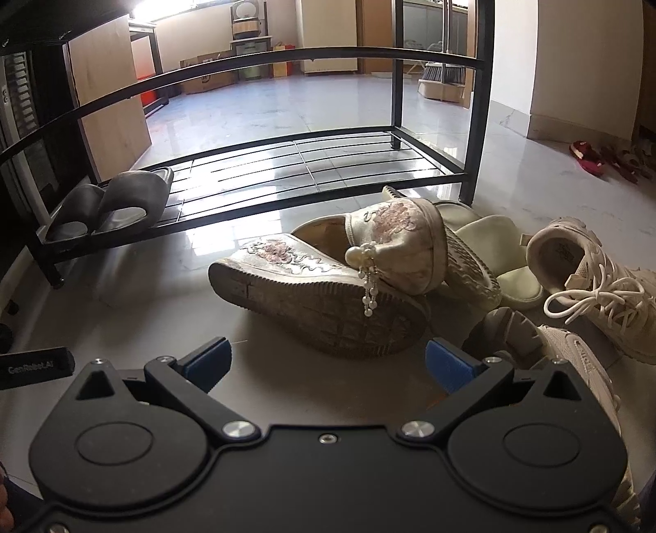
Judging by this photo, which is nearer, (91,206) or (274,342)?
(274,342)

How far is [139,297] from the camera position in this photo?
1.199 ft

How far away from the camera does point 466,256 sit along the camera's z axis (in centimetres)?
28.9

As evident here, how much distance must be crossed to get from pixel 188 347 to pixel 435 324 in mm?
274

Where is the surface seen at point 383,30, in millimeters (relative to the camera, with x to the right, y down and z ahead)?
(439, -1932, 1884)

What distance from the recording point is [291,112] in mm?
1076

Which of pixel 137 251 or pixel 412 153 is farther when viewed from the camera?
pixel 412 153

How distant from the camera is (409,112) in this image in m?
1.084

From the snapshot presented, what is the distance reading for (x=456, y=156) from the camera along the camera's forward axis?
2.314 ft

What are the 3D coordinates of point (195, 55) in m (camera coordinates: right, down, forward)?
(-1.185, -1.910, 2.039)

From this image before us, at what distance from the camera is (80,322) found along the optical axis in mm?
328

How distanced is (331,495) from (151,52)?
2528mm

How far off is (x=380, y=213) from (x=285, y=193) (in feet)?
1.140

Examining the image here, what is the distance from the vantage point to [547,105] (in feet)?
2.601

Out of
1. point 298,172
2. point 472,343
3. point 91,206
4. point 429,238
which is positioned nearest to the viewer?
point 429,238

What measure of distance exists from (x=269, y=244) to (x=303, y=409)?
0.180 metres

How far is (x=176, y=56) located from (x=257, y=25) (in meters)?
0.769

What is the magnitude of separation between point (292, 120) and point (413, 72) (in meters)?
1.790

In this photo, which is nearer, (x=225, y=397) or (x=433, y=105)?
(x=225, y=397)

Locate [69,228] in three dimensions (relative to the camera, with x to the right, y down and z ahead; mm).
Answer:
(-422, -67, 362)

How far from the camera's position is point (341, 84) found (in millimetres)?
1689

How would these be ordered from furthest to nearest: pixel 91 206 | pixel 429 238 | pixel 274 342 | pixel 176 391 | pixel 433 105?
1. pixel 433 105
2. pixel 91 206
3. pixel 274 342
4. pixel 429 238
5. pixel 176 391

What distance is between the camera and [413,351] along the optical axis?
0.971 ft
